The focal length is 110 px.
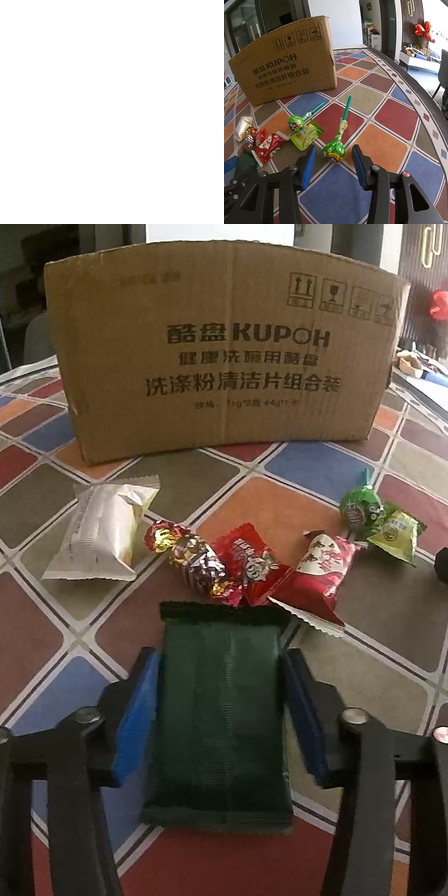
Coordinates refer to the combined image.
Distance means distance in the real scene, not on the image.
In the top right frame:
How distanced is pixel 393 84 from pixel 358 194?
22.7cm

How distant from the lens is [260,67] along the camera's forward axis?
0.515 feet

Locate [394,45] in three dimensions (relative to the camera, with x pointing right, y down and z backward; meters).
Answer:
(1.506, -1.756, -2.048)

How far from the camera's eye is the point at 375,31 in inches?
98.54

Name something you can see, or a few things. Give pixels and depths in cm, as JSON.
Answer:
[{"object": "white packet", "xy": [243, 127], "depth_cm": 15.2}, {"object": "green lollipop", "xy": [334, 150], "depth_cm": 10.6}, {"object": "yellow-green packet", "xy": [307, 136], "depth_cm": 13.2}, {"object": "red packet", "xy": [270, 148], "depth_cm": 12.0}, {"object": "shiny twisted candy", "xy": [251, 134], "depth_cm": 14.0}]

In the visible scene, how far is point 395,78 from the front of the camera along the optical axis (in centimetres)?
23.4

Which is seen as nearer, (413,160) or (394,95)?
(413,160)

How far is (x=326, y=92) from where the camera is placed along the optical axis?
218 mm

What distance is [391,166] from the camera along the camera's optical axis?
102 millimetres

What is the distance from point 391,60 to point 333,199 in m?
0.432

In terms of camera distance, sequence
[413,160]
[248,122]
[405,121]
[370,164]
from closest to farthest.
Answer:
[370,164]
[413,160]
[405,121]
[248,122]

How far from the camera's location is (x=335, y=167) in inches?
4.43

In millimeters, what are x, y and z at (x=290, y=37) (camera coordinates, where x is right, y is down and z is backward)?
(-73, -122, -129)

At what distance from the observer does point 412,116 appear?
0.148 m

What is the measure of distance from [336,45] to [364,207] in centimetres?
147.4

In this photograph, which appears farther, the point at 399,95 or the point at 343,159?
the point at 399,95

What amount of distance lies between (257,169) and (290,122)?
0.095 meters

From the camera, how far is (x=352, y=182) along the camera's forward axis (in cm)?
9.7
